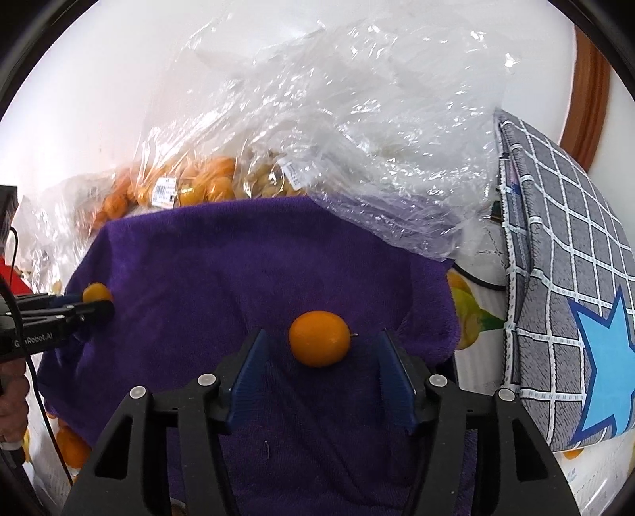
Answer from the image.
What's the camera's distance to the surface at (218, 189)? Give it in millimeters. About 238mm.
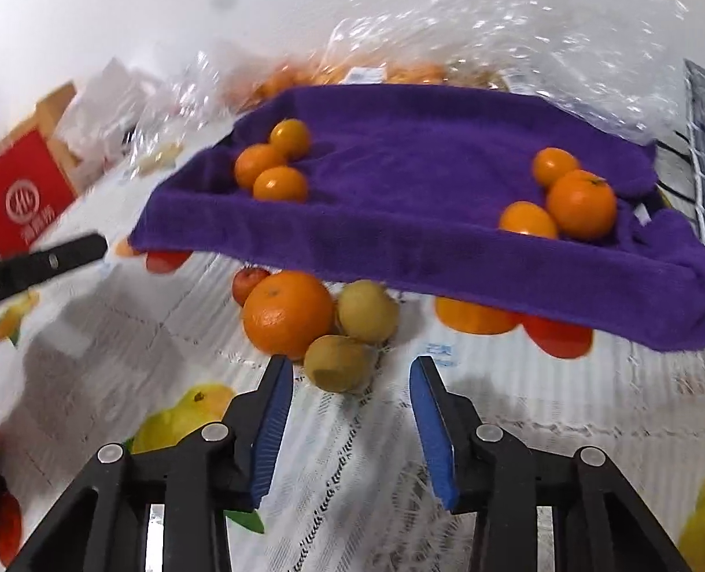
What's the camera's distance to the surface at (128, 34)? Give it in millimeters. About 493mm.
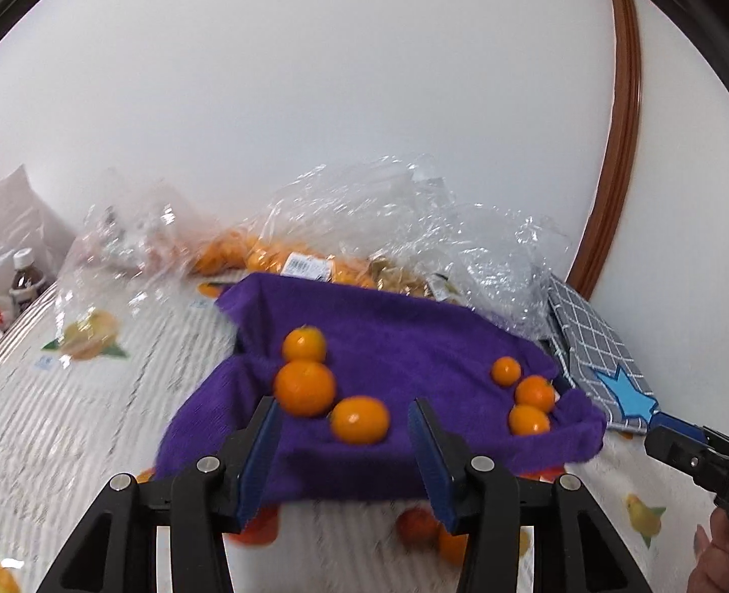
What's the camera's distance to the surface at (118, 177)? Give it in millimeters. About 197mm.
